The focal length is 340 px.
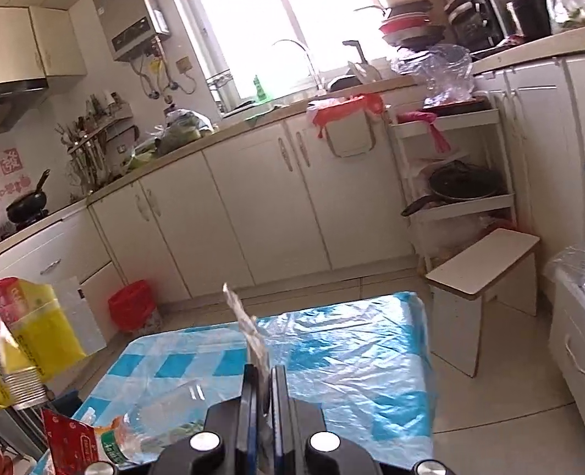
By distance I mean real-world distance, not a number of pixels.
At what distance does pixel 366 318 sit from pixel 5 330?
1.335 feet

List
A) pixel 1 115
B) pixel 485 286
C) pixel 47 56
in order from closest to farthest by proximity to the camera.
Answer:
1. pixel 485 286
2. pixel 1 115
3. pixel 47 56

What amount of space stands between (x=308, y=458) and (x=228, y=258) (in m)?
1.469

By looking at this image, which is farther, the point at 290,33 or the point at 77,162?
the point at 77,162

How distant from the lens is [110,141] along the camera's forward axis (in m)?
1.835

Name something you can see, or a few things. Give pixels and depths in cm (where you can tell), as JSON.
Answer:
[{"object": "red packet", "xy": [70, 445], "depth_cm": 23.8}, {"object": "crushed clear bottle", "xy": [149, 428]}]

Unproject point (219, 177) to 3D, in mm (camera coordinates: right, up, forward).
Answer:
(-299, 257, 1380)

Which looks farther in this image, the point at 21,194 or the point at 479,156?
the point at 21,194

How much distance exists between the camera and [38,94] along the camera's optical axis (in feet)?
4.582

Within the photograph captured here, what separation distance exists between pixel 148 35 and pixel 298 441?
2.052m

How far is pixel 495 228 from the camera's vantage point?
954 mm

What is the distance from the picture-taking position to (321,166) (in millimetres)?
1276

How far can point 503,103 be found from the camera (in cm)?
80.9

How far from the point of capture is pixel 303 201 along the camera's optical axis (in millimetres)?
1342

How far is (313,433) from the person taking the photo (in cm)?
7.9

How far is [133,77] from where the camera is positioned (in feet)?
5.776

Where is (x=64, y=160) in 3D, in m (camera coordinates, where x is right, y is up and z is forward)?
(-1.519, 0.592, 1.891)

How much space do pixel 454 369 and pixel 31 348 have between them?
0.913 m
